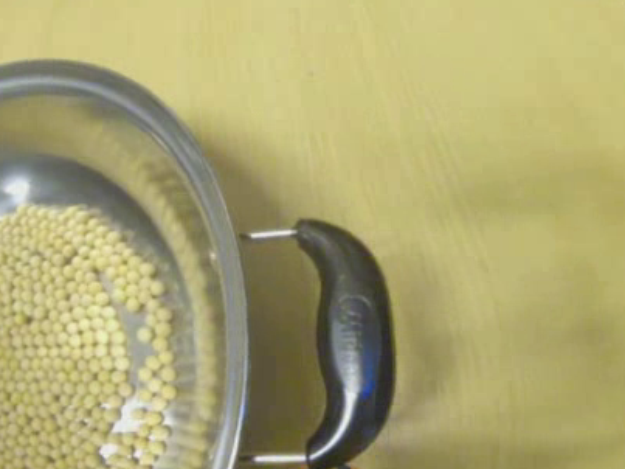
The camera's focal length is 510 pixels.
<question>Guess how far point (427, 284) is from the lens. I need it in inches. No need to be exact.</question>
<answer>8 inches</answer>
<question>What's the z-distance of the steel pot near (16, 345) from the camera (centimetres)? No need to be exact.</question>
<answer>21 centimetres</answer>
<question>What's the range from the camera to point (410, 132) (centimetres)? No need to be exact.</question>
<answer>25 centimetres</answer>
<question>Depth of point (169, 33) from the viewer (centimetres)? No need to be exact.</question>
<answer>30 centimetres</answer>
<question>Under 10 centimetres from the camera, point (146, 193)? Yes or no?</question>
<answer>No</answer>
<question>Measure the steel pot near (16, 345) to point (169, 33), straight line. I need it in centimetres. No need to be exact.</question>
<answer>24 centimetres</answer>
